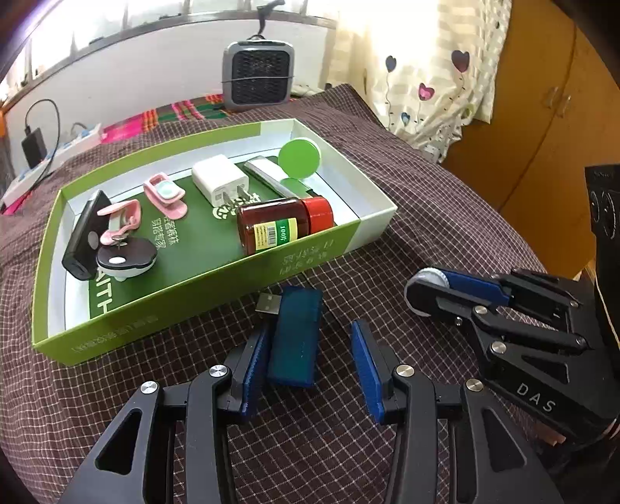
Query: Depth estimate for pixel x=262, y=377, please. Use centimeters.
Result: It's roughly 8.9 cm from the lens.
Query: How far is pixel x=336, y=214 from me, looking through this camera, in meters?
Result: About 0.184 m.
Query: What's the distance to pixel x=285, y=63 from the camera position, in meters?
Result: The depth is 0.282 m.
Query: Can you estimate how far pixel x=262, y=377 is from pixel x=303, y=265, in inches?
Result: Roughly 2.7 in in a straight line.
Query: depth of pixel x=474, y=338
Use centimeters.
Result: It's 8.7 cm away.
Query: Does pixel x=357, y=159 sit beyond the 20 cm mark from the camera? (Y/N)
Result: Y.
